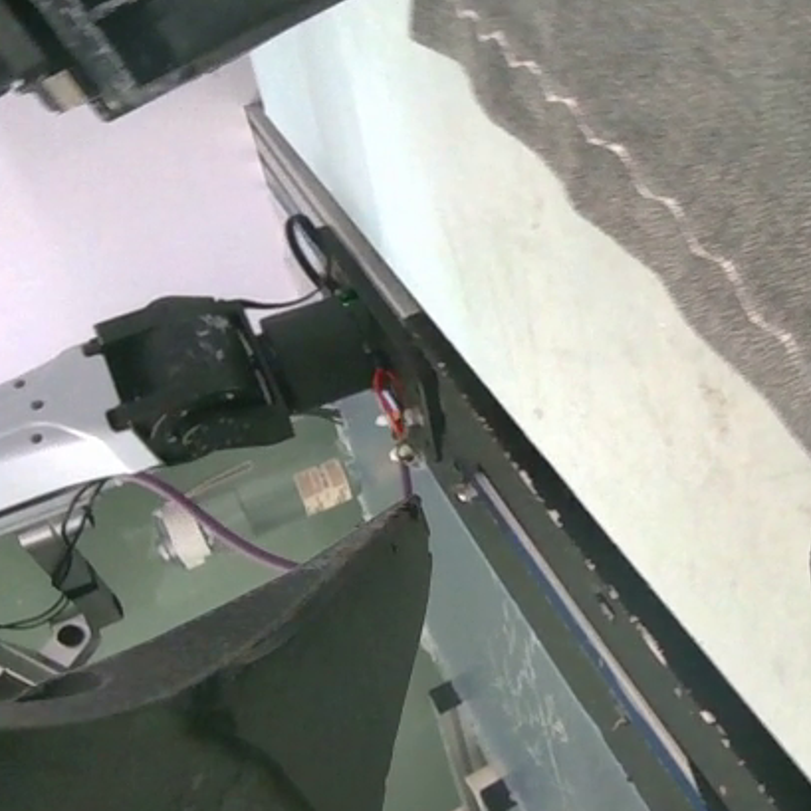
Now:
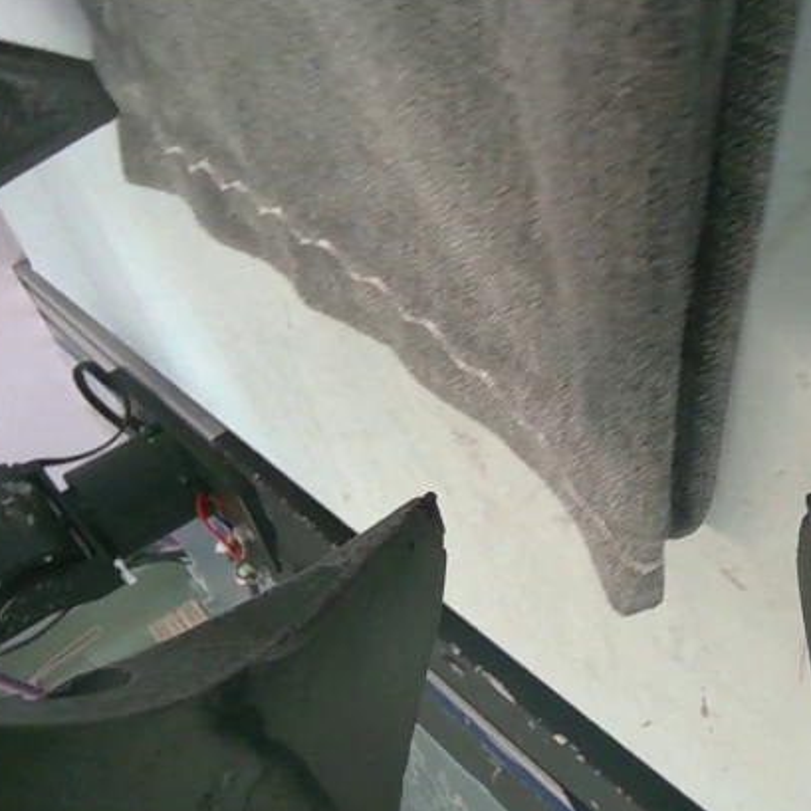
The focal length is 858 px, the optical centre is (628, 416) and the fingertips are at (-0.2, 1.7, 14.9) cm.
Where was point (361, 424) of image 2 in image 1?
[585, 346]
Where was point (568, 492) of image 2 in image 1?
out of view
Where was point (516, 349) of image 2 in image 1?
out of view
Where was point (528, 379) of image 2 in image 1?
out of view
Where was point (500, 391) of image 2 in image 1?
[804, 361]
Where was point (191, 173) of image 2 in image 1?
[481, 42]
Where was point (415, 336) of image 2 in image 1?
[702, 272]
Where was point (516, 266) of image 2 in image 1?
out of view
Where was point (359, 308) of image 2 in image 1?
[637, 227]
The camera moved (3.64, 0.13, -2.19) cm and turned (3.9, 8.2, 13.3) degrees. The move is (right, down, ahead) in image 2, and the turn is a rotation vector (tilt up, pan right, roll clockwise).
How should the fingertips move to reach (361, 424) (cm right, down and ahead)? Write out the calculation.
Same point in image 1: (585, 346)
Lens distortion: small
Without the rotation = (585, 346) rotated by (-3.9, -8.2, -13.3) degrees = (453, 430)
Parallax in x = 453 - 361 = 92 px
Pixels from centre = 453 - 628 = -175 px
Depth = (focal length × move right - pixels from centre × move ahead) / parallax = (858 × 3.64 - (-175) × (-2.19)) / 92 = (3123.12 - 383.25) / 92 = 2739.87 / 92 = 29.8 cm
Right of the camera = (x - centre x) × depth / focal length = (361 - 628) × 29.8 / 858 = -9.3 cm
Down from the camera = (y - centre y) × depth / focal length = (424 - 416) × 29.8 / 858 = 0.3 cm
Offset = (right, down, depth) - fingertips = (-9.3, 0.3, 29.8) - (-0.2, 1.7, 14.9) = (-9.1, -1.4, 14.9) cm
Between the fingers? no
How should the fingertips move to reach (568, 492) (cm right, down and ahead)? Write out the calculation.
Same point in image 1: out of view, so can't triangulate
Depth ≈ 18.5 cm
Right of the camera = (x - centre x) × depth / focal length = (568 - 628) × 18.5 / 858 = -1.3 cm
Down from the camera = (y - centre y) × depth / focal length = (492 - 416) × 18.5 / 858 = 1.6 cm
Offset = (right, down, depth) - fingertips = (-1.3, 1.6, 18.5) - (-0.2, 1.7, 14.9) = (-1.1, -0.1, 3.6) cm
Between the fingers? no
